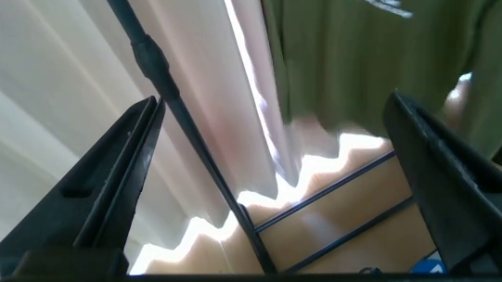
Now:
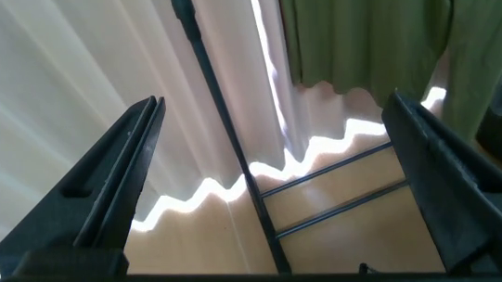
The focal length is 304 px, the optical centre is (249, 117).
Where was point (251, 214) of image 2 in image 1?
[247, 253]
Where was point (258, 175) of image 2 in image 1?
[250, 206]
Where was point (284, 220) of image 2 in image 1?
[284, 255]
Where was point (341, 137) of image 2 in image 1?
[336, 155]
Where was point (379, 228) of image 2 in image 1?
[388, 256]
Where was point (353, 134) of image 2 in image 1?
[349, 150]
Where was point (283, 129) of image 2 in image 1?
[275, 158]
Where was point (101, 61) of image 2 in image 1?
[50, 123]
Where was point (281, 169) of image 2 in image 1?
[274, 197]
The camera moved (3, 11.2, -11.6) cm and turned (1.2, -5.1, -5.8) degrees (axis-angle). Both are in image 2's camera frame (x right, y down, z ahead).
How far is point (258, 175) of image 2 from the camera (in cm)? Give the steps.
Match in image 1: (250, 206)
Lens distortion: small
Corrected for the turn = (250, 206) rotated by (-1.2, 5.1, 5.8) degrees = (268, 214)
Parallax in y = 214 - 175 = 39 px
Pixels from centre = 214 - 117 = 97 px
Depth = (focal length * move down - pixels from centre * move ahead) / parallax = (304 * 11.2 - 97 * (-11.6)) / 39 = (3404.8 - (-1125.2)) / 39 = 4530 / 39 = 116.2 cm
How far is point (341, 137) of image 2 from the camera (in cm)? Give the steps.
Match in image 1: (336, 155)
Lens distortion: small
Corrected for the turn = (336, 155) rotated by (-1.2, 5.1, 5.8) degrees = (362, 173)
Parallax in y = 173 - 137 = 36 px
Pixels from centre = 173 - 117 = 56 px
Depth = (focal length * move down - pixels from centre * move ahead) / parallax = (304 * 11.2 - 56 * (-11.6)) / 36 = (3404.8 - (-649.6)) / 36 = 4054.4 / 36 = 112.6 cm
